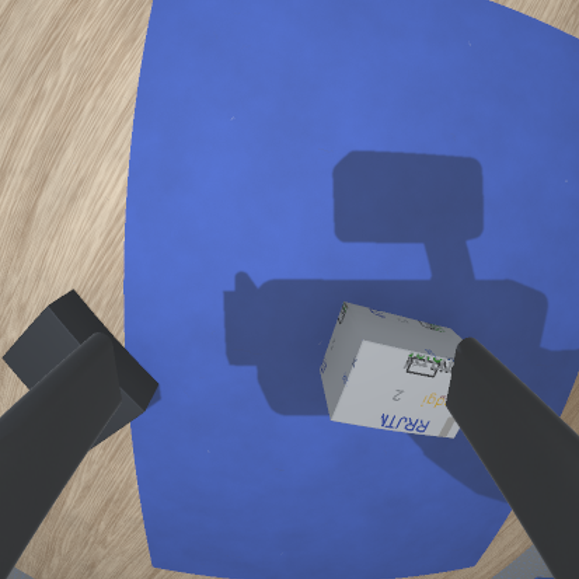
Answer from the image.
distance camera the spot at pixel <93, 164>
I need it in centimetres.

26.0 cm

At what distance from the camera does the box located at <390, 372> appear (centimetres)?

23.7 cm

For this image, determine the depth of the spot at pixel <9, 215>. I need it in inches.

10.5 in

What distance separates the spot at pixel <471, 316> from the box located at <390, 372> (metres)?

0.118 m

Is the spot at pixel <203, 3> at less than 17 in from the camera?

yep

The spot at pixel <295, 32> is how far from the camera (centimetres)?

23.7 cm

